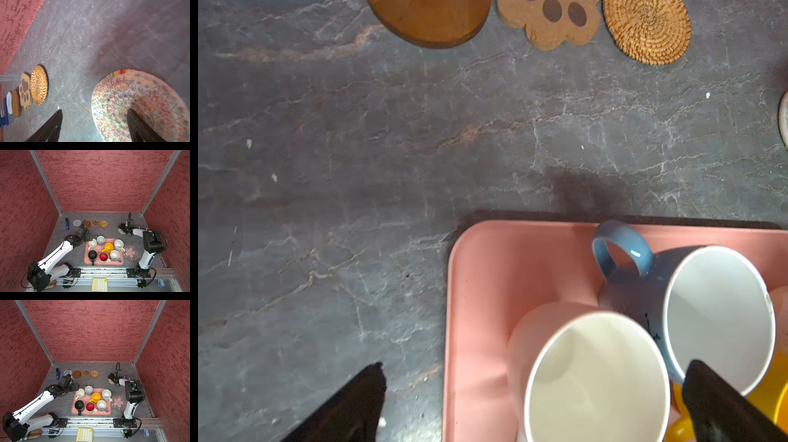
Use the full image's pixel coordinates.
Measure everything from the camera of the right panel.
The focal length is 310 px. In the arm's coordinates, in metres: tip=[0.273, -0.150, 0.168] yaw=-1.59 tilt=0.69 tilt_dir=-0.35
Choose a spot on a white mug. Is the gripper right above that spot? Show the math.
White mug: at (596, 396)
Spot straight below the gripper: (480, 311)
Gap right in the image ≈ 0.076 m
Gap up in the image ≈ -0.050 m
Image right, in the arm's axes = (cos(yaw), sin(yaw)) = (cos(-1.59), sin(-1.59)) = (-0.019, -1.000)
Image up, in the arm's axes = (-sin(yaw), cos(yaw)) = (1.000, -0.019)
Move = gap right × image right + gap up × image up = 0.076 × (-0.019, -1.000) + (-0.050) × (1.000, -0.019) = (-0.051, -0.075) m
New position = tip + move = (0.273, -0.150) + (-0.051, -0.075) = (0.222, -0.225) m
Length of the move = √((-0.051)² + (-0.075)²) = 0.091 m
Lined up (within 0.02 m)? 0.091 ≥ 0.02, so no
